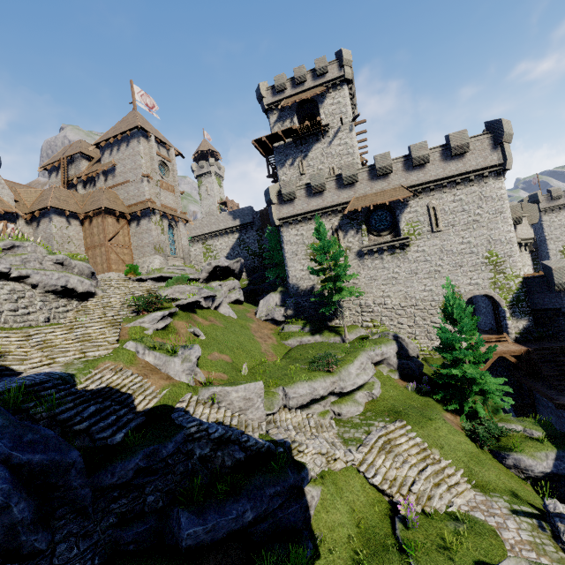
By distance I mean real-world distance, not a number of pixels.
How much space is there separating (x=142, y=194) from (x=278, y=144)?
56.1 feet

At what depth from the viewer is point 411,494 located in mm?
11461

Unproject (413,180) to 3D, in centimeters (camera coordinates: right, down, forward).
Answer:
(1153, -897, 2484)

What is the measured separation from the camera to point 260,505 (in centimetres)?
902

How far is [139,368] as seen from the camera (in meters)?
13.2

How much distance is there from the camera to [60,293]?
18.2m

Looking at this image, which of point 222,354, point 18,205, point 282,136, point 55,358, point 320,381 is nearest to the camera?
point 55,358

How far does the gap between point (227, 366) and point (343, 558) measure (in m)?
10.1

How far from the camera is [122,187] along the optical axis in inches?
1243

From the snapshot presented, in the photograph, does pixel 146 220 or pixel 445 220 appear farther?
pixel 146 220

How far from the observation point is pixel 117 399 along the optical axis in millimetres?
10953

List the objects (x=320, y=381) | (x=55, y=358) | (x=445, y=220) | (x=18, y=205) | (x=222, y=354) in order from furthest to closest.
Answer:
(x=18, y=205)
(x=445, y=220)
(x=222, y=354)
(x=320, y=381)
(x=55, y=358)

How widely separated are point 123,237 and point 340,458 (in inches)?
1145

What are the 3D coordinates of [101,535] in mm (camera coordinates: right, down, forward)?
(-4864, 6781, 7574)

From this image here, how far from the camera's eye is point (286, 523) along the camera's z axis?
9.76 meters

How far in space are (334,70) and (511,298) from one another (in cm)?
3021

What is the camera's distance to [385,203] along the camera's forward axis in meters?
26.1

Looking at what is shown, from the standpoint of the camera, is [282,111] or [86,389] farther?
[282,111]

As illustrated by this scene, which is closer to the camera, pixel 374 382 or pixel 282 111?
pixel 374 382

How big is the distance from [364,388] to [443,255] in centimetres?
1426

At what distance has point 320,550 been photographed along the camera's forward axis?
9.78 m

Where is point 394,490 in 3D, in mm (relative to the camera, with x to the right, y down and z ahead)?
(4524, 8423, 11445)

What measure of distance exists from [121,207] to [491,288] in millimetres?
36337
